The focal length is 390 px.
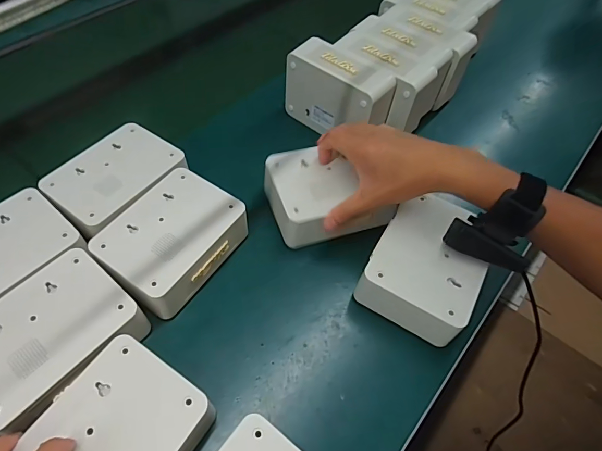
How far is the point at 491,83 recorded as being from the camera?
1113 millimetres

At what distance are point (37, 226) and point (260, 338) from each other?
256 millimetres

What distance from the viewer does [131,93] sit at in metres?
0.624

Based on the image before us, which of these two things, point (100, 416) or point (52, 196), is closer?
point (100, 416)

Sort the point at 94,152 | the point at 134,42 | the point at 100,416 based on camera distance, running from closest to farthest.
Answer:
the point at 100,416, the point at 94,152, the point at 134,42

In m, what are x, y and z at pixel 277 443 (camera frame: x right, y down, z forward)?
(-0.019, 0.166, 0.294)

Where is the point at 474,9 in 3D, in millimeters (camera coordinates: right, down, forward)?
(254, -319, 593)

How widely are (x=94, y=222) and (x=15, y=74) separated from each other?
470 millimetres

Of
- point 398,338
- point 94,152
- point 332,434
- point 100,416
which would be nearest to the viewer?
point 100,416

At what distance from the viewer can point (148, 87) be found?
2.073 feet

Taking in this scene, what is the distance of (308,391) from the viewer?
37.0 centimetres

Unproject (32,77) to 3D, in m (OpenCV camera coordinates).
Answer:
(-0.490, -0.270, 0.675)

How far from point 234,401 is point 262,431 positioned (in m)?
0.069

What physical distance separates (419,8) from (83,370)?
2.043 ft

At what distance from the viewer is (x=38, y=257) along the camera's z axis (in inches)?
14.17

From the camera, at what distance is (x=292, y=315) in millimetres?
411

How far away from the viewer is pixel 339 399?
369 mm

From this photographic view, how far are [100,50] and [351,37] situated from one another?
20.21 inches

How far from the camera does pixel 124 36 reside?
29.93 inches

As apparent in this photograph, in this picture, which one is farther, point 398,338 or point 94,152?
point 94,152

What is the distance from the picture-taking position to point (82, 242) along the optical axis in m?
0.376

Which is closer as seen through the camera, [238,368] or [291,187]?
[238,368]

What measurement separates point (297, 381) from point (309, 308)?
7.5cm
